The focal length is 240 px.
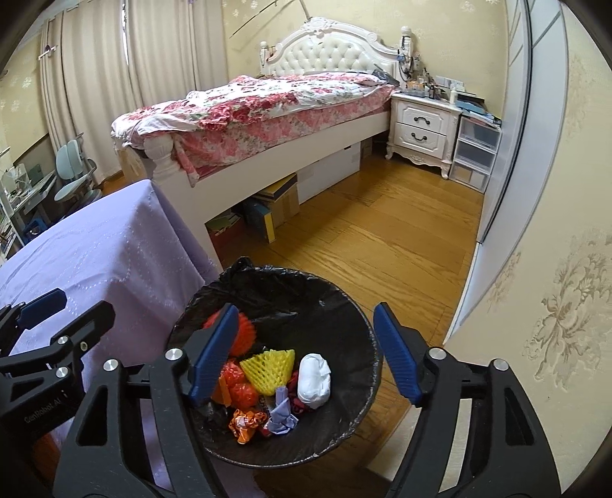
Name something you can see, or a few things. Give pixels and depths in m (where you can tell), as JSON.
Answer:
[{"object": "yellow foam net", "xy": [269, 368]}, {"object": "white wad", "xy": [314, 379], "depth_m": 0.256}, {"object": "lilac paper wad", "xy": [281, 415], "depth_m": 0.239}, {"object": "lilac cloth", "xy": [114, 245], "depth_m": 0.206}, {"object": "orange foam net", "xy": [244, 337]}, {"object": "black liner", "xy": [336, 307], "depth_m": 0.302}]

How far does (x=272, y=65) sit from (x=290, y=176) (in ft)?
7.250

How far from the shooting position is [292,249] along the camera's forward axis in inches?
41.02

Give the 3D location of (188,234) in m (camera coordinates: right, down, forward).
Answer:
(-0.240, -0.027, 0.435)

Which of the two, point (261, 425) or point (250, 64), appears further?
point (250, 64)

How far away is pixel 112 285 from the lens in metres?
0.174

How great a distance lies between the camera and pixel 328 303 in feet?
1.023

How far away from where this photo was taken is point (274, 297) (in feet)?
1.157

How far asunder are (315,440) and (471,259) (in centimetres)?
107.9

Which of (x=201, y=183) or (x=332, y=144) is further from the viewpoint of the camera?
(x=332, y=144)

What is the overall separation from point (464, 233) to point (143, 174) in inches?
63.29

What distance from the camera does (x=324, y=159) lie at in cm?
123.5

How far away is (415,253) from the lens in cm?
98.6

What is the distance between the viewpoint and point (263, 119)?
76.6 centimetres

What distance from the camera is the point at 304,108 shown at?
89.2 cm

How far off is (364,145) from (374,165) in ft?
0.567

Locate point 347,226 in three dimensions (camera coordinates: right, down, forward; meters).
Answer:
(0.198, -0.105, 1.140)

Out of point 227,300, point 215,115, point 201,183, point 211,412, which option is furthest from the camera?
point 201,183
